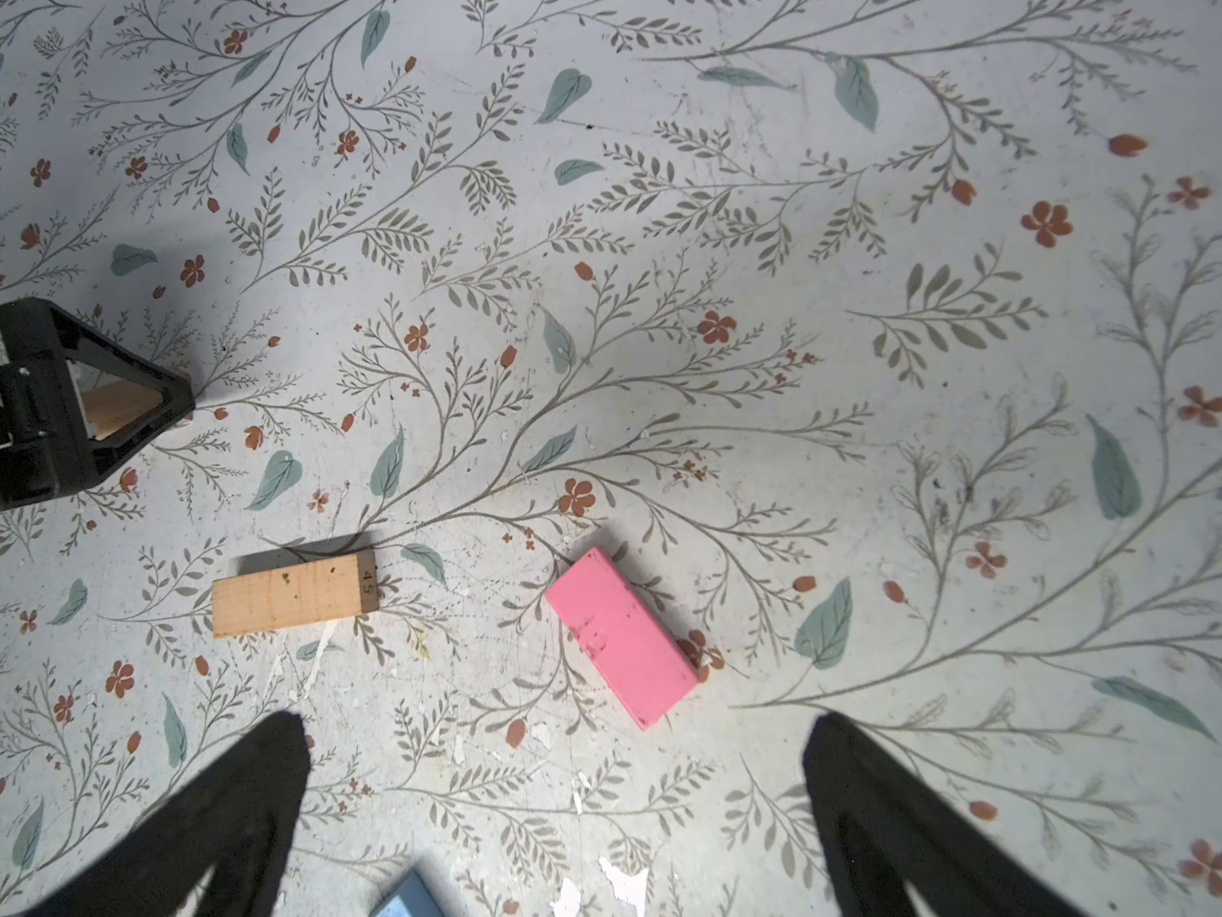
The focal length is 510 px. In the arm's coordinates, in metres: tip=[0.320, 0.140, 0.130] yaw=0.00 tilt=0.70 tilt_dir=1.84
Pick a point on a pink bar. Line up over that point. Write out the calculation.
Pink bar: at (619, 636)
Where the gripper would land: (612, 645)
Offset right in the picture ≈ 0.002 m
Offset up in the picture ≈ 0.004 m
Picture right, in the arm's axes = (cos(yaw), sin(yaw)) = (cos(0.00), sin(0.00)) = (1.000, 0.000)
Picture up, in the arm's axes = (-sin(yaw), cos(yaw)) = (0.000, 1.000)
Move = offset right · picture right + offset up · picture up = 0.002 · (1.000, 0.000) + 0.004 · (0.000, 1.000) = (0.002, 0.004) m
Goal = tip + move = (0.320, 0.140) + (0.002, 0.004) = (0.322, 0.144) m
Length of the move = √(0.002² + 0.004²) = 0.004 m
Lined up before moving (within 0.02 m)? 0.004 < 0.02, so yes
